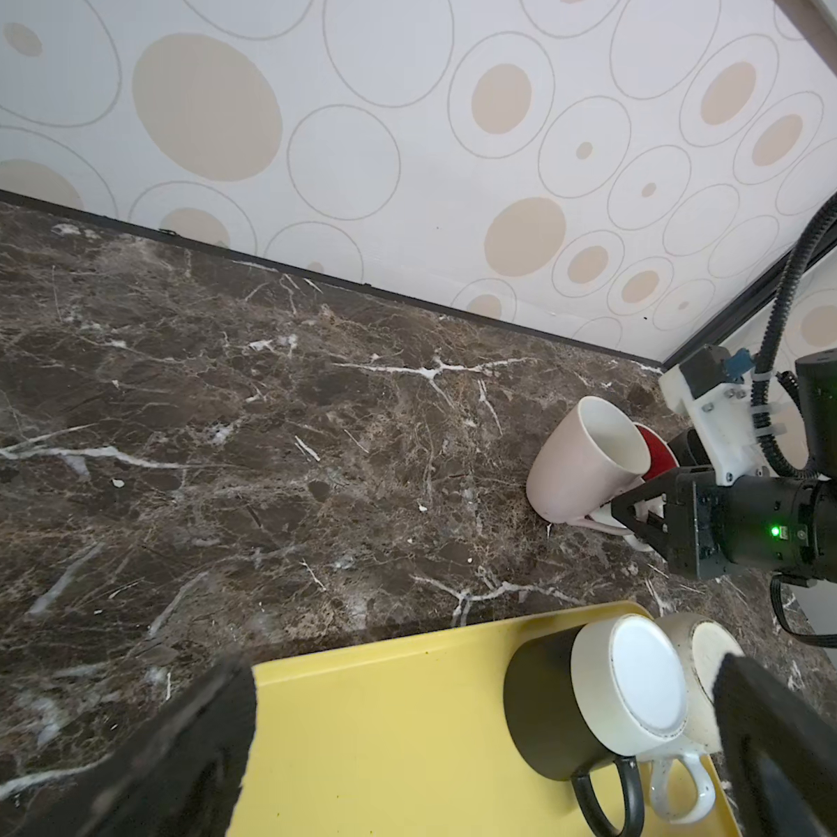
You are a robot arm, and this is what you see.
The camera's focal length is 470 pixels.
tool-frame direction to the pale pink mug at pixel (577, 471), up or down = down
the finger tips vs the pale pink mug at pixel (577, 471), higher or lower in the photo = lower
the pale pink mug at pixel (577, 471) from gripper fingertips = 32 cm
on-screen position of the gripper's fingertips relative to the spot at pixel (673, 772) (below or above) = above
